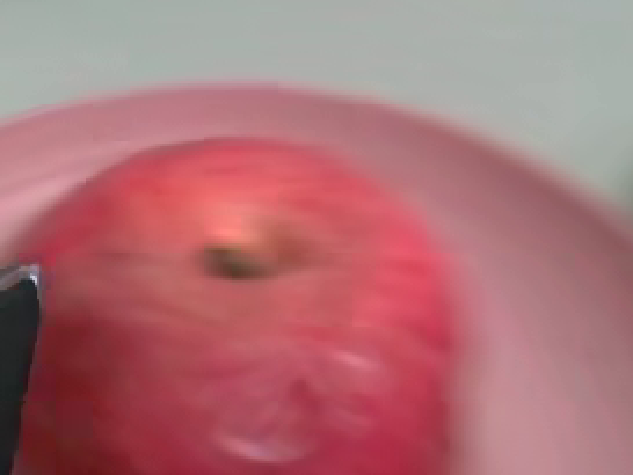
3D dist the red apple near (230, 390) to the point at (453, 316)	4.2 cm
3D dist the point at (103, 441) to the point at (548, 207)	13.0 cm
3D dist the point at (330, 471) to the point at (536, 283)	10.5 cm
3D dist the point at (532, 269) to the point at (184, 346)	11.7 cm
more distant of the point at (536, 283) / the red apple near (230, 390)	the point at (536, 283)
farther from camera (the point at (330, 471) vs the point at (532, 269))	the point at (532, 269)
